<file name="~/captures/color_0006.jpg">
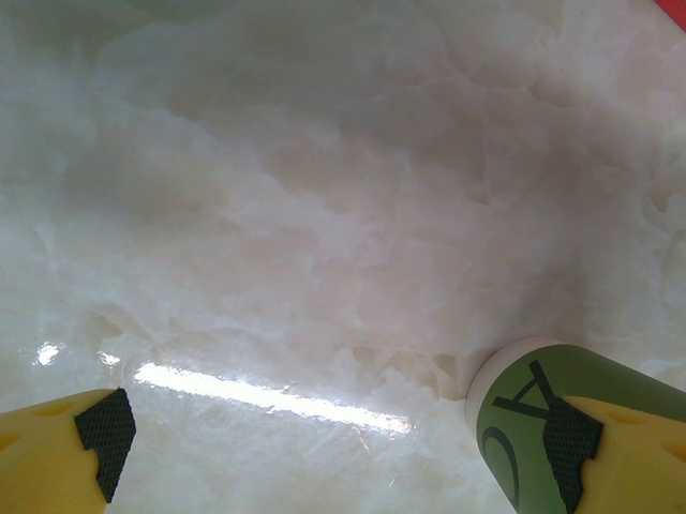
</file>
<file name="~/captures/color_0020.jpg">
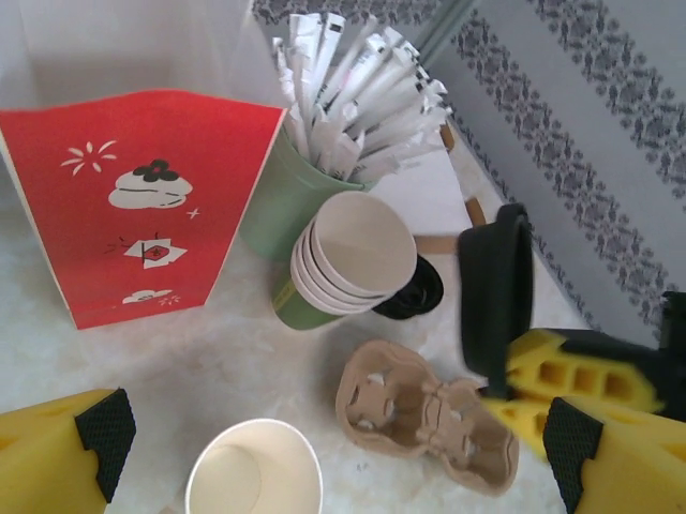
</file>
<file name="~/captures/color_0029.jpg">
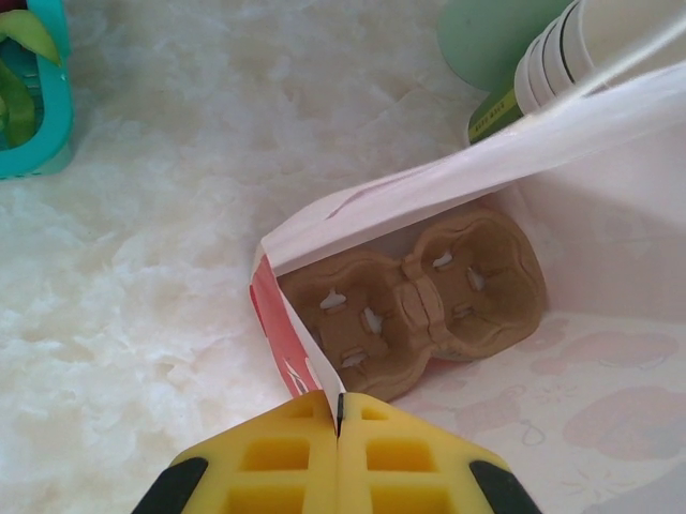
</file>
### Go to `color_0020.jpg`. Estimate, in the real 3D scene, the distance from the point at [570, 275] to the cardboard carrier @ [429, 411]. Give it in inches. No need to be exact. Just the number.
18

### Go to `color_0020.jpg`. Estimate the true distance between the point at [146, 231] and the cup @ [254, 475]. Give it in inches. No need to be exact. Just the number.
9

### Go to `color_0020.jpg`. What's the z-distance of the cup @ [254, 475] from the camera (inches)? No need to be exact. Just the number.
14

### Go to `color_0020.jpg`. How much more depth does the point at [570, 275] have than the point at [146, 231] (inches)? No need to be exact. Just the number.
18

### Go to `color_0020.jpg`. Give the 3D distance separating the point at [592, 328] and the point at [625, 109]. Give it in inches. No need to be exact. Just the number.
14

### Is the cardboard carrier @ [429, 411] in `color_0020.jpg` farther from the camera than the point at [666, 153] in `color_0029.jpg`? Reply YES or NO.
YES

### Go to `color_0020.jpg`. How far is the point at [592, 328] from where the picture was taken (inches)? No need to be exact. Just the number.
28

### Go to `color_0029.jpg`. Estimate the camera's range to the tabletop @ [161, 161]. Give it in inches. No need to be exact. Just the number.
13

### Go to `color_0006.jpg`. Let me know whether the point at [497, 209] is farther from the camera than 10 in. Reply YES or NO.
NO

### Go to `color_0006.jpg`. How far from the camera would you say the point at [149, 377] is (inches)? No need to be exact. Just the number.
6

